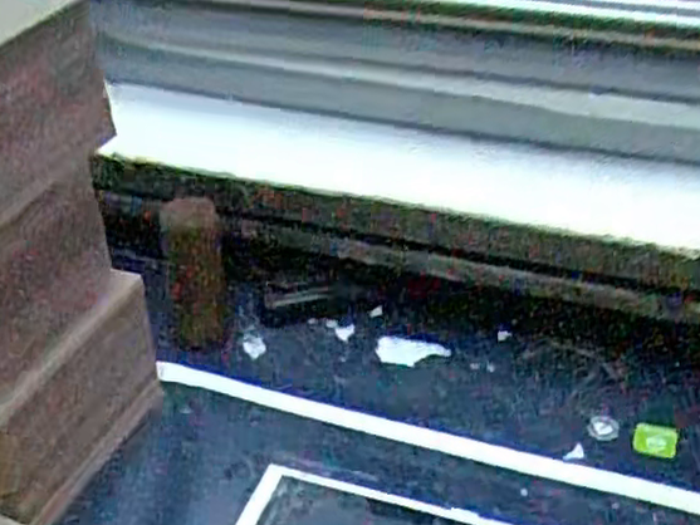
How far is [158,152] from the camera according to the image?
82.7 cm

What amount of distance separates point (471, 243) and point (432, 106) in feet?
0.462

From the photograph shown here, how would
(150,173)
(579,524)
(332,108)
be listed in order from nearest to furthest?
(579,524) < (150,173) < (332,108)

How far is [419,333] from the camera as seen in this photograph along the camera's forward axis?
64.6 cm

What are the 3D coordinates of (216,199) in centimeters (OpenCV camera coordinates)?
(-9.6, -4.6, 63.7)

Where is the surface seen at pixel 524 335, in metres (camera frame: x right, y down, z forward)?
(0.123, 0.052, 0.617)

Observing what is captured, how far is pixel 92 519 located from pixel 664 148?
473mm

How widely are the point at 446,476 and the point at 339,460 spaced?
0.069 meters

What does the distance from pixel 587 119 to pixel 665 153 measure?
65mm

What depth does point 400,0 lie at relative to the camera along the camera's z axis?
2.113ft

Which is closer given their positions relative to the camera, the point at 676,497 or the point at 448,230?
the point at 676,497

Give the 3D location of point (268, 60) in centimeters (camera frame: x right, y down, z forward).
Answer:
(-6.7, -16.6, 72.5)

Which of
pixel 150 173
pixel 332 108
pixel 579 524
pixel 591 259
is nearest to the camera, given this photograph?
pixel 579 524

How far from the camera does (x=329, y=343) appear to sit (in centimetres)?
66.0

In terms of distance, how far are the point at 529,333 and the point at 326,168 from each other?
0.265 m

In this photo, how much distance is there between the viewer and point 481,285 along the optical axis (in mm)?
619

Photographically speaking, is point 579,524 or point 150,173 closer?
point 579,524

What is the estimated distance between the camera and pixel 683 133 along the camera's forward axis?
632mm

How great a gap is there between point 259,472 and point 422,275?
0.179 metres

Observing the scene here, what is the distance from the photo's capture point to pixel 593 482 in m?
0.541

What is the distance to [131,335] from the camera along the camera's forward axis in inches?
24.19

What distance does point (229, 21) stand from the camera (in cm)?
72.3

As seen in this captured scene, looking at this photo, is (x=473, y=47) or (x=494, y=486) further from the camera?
(x=473, y=47)
